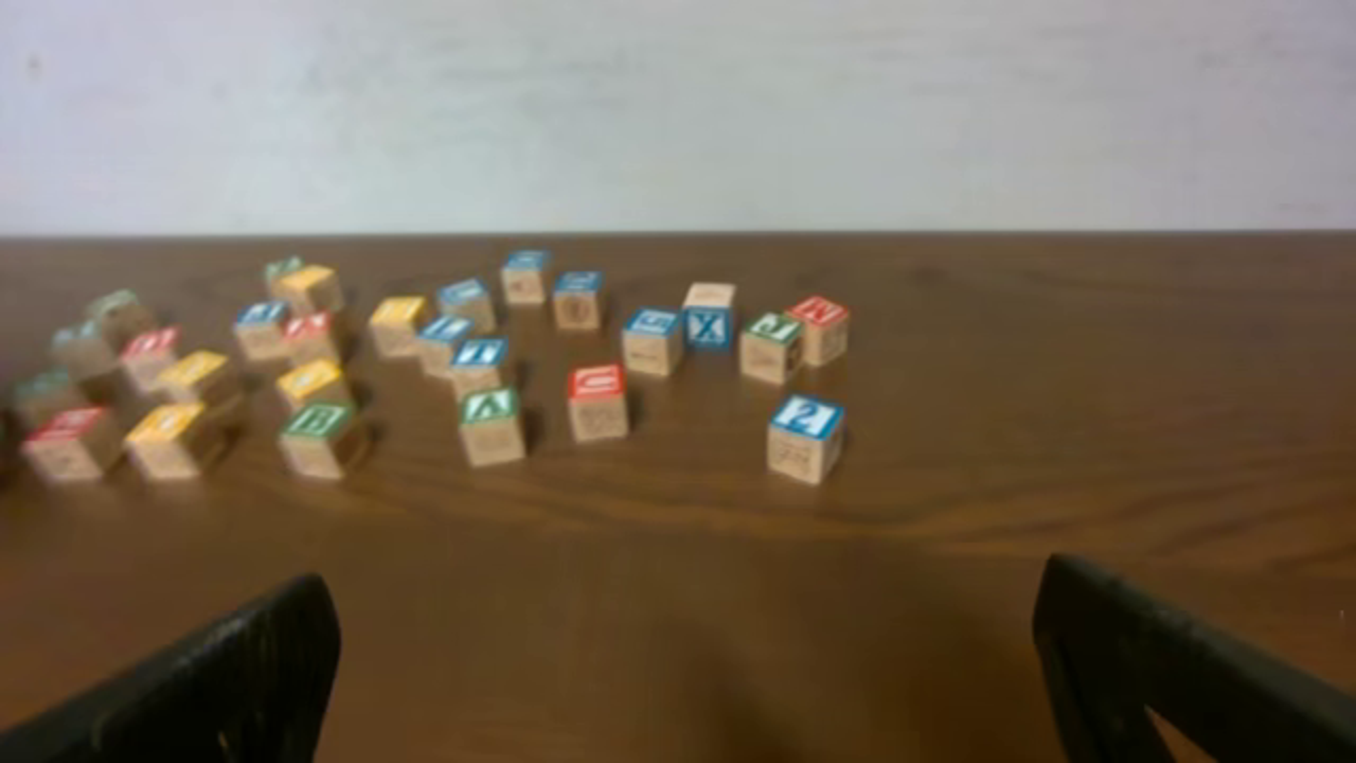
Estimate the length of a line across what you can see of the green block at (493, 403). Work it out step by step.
Real size ≈ 2.8 cm
Edges: (462, 410), (514, 400)
Size in pixels = sqrt((514 - 462)^2 + (410 - 400)^2) = 53 px
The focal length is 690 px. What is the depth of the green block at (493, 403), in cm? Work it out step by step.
Distance from the camera = focal length * real size / size in pixels = 690 * 2.8 / 53 = 36.5 cm
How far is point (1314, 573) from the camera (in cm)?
28.5
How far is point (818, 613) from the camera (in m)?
0.288
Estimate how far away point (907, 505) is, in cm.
33.4
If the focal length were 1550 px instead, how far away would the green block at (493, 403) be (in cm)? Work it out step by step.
Distance from the camera = focal length * real size / size in pixels = 1550 * 2.8 / 53 = 81.9 cm
